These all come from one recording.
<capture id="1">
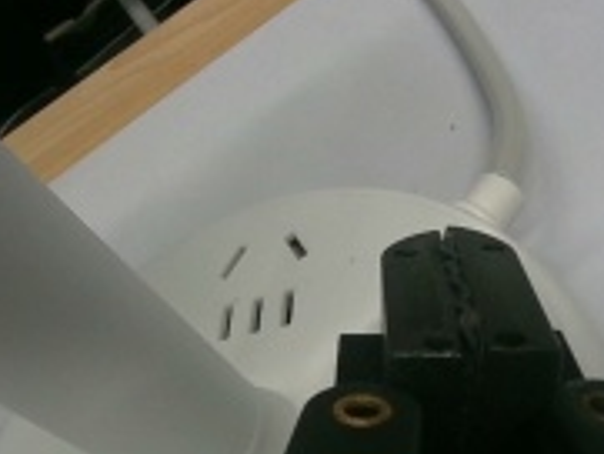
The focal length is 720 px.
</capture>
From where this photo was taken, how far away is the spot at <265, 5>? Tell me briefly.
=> Close to 0.302 m.
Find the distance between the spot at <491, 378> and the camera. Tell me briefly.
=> Maybe 0.069 m.
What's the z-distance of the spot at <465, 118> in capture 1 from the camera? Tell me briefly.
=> Depth: 0.183 m.
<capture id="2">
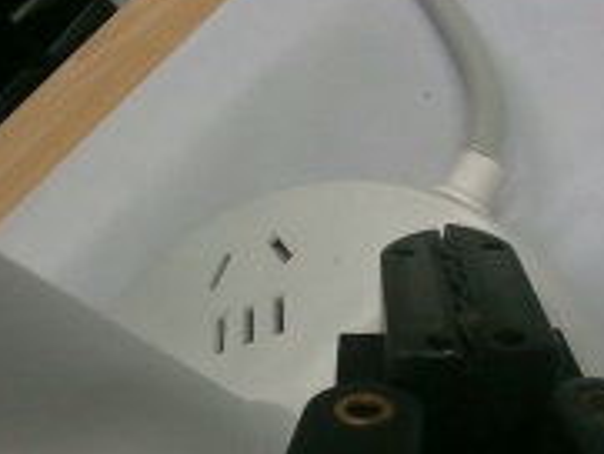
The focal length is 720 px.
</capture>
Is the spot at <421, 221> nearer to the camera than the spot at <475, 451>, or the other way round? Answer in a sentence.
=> The closer one is the spot at <475, 451>.
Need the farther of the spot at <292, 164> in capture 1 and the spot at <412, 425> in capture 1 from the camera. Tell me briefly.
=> The spot at <292, 164> in capture 1, I'd say.
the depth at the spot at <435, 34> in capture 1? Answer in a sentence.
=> It's roughly 0.211 m from the lens.
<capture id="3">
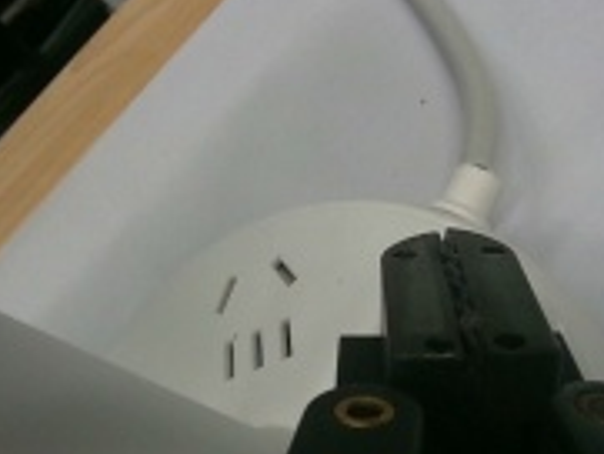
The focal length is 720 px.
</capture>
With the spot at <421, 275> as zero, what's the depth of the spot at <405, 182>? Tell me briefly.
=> Close to 0.086 m.
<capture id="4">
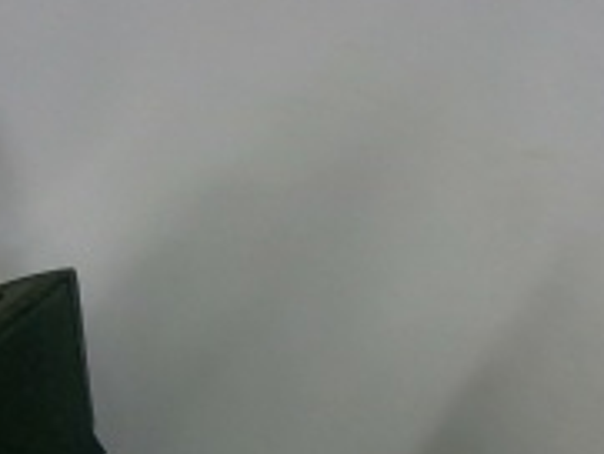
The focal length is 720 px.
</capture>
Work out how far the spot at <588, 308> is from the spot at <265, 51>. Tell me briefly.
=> Estimated: 0.113 m.
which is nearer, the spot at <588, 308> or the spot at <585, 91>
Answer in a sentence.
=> It's the spot at <588, 308>.
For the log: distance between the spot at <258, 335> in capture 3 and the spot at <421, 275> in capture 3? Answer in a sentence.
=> My estimate is 0.056 m.
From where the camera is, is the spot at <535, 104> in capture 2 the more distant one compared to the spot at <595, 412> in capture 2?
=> yep
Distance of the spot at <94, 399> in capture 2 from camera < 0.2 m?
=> yep
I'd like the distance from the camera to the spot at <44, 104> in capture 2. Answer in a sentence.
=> The depth is 0.326 m.
